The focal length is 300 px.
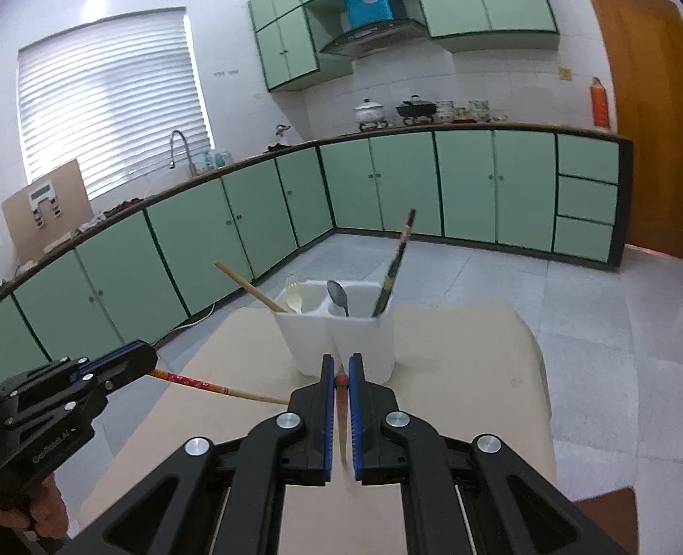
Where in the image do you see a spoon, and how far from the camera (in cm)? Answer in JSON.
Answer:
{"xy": [339, 296], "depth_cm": 36.6}

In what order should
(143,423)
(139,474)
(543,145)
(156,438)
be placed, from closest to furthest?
(139,474), (156,438), (143,423), (543,145)

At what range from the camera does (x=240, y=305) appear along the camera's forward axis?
5.583 feet

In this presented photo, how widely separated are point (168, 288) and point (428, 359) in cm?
151.1

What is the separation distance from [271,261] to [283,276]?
0.444ft

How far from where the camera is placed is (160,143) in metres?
1.669

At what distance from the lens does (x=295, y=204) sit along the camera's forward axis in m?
2.077

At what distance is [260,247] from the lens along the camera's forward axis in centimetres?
187.0

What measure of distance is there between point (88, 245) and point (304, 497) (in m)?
1.499

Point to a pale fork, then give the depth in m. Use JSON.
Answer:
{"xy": [295, 296], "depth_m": 0.409}

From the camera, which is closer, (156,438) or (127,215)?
(156,438)

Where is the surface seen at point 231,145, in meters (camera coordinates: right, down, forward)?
(-0.894, -1.080, 2.116)

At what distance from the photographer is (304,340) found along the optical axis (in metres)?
0.374

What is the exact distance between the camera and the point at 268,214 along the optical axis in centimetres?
188.9

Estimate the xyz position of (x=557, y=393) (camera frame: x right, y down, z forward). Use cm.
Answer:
(74.2, 38.9, 75.3)

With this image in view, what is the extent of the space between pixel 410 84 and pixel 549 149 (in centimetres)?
126.9

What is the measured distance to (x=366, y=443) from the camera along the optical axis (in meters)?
0.072

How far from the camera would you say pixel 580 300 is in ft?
3.588

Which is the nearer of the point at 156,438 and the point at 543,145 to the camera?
the point at 156,438
